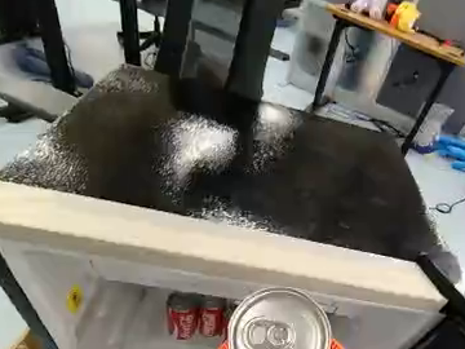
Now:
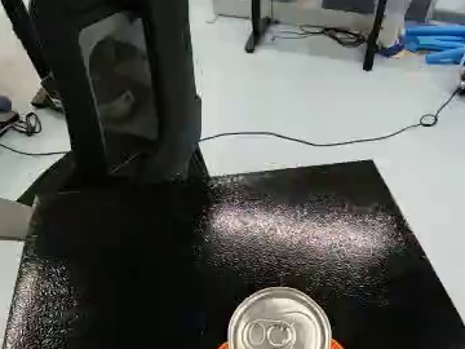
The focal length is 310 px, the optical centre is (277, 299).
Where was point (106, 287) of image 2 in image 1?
[153, 122]
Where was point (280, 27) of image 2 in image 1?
[336, 107]
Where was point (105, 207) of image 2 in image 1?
[170, 87]
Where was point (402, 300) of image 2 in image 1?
[394, 207]
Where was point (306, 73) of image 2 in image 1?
hidden
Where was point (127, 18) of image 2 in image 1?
out of view
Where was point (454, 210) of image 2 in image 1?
hidden
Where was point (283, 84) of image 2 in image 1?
hidden
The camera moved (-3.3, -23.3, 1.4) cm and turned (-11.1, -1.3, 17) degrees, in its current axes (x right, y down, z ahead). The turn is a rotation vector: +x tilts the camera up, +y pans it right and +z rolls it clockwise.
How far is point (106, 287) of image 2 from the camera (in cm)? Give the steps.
In image 1: (153, 122)
Lens distortion: small
Corrected for the turn = (153, 122) rotated by (11.1, 1.3, -17) degrees = (84, 87)
Parallax in y = 87 - 287 = -200 px
Pixels from centre = 87 - 299 = -212 px
Depth = (focal length * move down - pixels from centre * move ahead) / parallax = (310 * (-23.3) - (-212) * 1.4) / (-200) = (-7223 - (-296.8)) / (-200) = -6926.2 / (-200) = 34.6 cm
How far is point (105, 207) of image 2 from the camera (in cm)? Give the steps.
In image 1: (170, 87)
Lens distortion: small
Corrected for the turn = (170, 87) rotated by (11.1, 1.3, -17) degrees = (86, 38)
Parallax in y = 38 - 207 = -169 px
Pixels from centre = 38 - 299 = -261 px
Depth = (focal length * move down - pixels from centre * move ahead) / parallax = (310 * (-23.3) - (-261) * 1.4) / (-169) = (-7223 - (-365.4)) / (-169) = -6857.6 / (-169) = 40.6 cm
